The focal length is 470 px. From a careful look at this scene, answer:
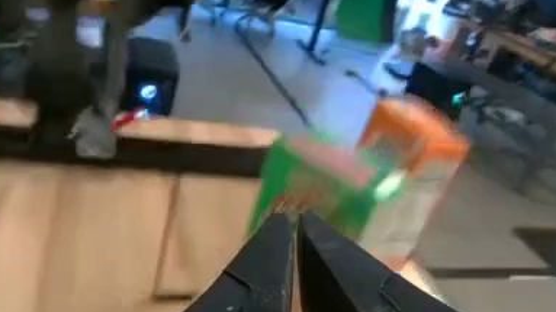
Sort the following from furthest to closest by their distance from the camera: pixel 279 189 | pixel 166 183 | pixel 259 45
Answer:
pixel 259 45, pixel 166 183, pixel 279 189

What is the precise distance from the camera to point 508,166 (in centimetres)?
342.5

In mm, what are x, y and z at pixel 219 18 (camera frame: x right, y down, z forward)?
(-585, -1385, 4738)

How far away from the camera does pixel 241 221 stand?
0.649m

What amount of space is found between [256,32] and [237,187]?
4.413 metres

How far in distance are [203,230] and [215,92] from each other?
9.057 feet

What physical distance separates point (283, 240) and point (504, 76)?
4078 millimetres

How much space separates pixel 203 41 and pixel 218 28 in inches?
19.84

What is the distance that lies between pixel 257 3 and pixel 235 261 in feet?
14.735

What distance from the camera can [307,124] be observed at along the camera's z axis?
320.0 cm

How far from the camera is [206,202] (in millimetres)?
665

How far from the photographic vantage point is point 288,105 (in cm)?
345.8

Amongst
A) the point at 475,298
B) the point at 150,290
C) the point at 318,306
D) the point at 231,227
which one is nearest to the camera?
the point at 318,306

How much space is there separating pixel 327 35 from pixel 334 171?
15.212 feet

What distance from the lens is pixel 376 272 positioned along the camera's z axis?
0.250 feet

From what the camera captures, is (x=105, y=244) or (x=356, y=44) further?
(x=356, y=44)

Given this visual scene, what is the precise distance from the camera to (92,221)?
1.858ft

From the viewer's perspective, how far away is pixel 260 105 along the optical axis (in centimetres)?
331.6

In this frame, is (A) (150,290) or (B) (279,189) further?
(A) (150,290)

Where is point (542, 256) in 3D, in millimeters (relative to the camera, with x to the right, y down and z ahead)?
(1337, 508, 2427)

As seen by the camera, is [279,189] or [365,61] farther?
[365,61]

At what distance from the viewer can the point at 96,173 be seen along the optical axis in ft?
2.150

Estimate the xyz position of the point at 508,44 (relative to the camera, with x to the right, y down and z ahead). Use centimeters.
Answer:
(164.6, -79.8, 342.8)
